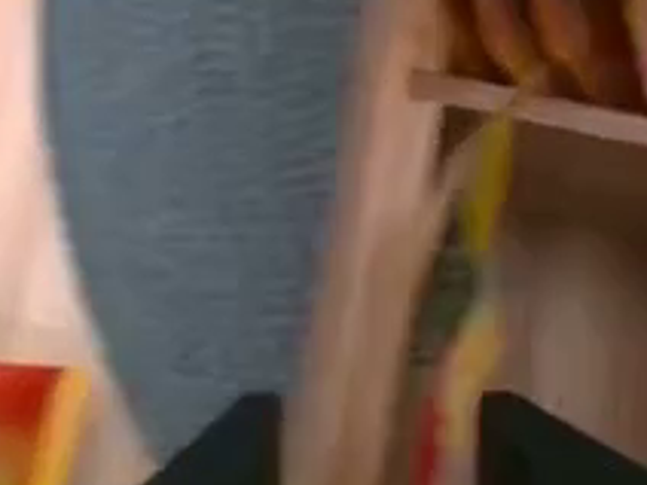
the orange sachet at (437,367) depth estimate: 12 cm
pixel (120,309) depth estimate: 17 cm
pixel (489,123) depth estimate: 13 cm
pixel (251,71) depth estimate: 19 cm
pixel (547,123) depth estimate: 14 cm
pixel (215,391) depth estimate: 17 cm
